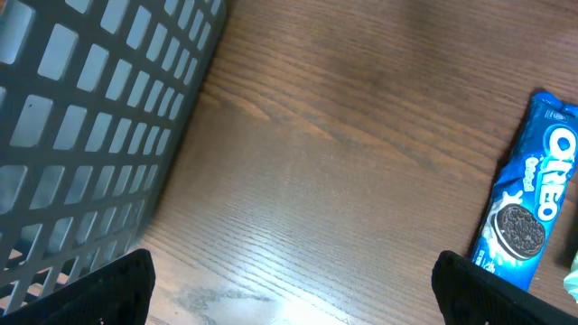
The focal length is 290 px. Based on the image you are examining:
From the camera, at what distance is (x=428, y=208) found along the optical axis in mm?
296

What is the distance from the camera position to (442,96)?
29.8cm

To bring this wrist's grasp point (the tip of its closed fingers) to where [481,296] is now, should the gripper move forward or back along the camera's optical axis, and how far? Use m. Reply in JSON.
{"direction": "back", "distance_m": 0.023}

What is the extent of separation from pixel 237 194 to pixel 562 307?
335 millimetres

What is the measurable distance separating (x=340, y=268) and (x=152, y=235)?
0.214 meters

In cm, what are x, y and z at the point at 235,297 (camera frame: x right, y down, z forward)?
(-6.2, 14.7, 32.0)

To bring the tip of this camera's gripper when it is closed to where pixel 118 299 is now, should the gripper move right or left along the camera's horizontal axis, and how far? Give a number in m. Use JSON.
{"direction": "left", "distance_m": 0.048}

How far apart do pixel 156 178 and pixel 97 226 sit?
0.083m

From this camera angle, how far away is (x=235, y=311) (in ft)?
1.047

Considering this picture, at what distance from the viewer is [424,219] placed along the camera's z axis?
296 millimetres

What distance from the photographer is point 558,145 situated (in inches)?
9.91

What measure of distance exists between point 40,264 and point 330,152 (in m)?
0.250

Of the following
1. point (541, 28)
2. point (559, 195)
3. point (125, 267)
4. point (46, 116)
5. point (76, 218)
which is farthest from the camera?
point (541, 28)

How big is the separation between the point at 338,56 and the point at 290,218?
0.593ft

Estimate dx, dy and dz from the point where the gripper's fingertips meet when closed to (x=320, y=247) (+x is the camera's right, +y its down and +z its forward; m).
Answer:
(0.031, 0.055, 0.214)

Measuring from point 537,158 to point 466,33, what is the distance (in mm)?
140

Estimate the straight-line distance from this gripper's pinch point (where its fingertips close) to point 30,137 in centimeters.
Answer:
14.9

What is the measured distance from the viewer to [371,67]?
309 mm

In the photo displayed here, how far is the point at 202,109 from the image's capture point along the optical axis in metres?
0.332

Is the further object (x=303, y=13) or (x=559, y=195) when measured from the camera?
(x=303, y=13)

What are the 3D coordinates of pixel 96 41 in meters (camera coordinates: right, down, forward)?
(-0.109, -0.068, 0.162)

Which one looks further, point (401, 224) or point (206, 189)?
point (206, 189)

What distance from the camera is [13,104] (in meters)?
0.133

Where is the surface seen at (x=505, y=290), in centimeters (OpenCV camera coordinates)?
(5.0, 2.9, 6.7)

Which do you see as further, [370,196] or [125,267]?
[370,196]

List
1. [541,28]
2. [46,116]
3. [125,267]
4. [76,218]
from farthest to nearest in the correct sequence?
[541,28], [76,218], [46,116], [125,267]

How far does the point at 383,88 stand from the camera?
307 mm
